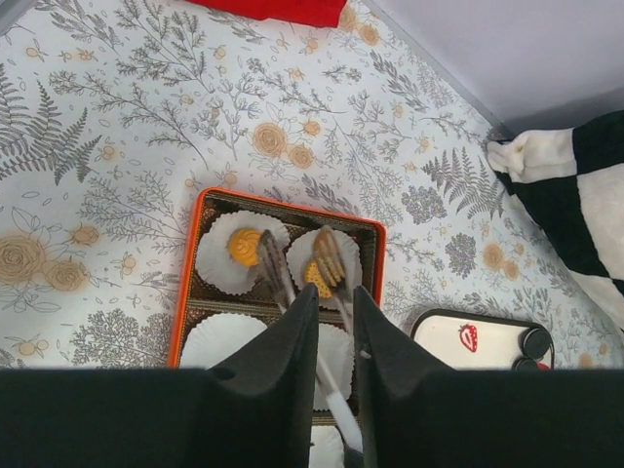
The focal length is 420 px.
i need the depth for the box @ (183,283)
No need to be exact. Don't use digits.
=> thirty-eight centimetres
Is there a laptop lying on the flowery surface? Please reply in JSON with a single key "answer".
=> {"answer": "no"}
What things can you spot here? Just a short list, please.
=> Orange-rimmed box, white paper cups, yellow-orange items, fork, another metal utensil, black-and-white cloth, red item, black-rimmed white object, gripper
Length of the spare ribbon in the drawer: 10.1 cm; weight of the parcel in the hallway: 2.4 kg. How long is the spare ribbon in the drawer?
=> 10.1 cm
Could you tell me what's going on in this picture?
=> A dark gripper hovers over a flower-patterned surface, with a fork and another metal utensil above an orange-rimmed box holding white paper cups.
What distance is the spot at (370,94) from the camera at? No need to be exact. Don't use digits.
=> fifty-four centimetres
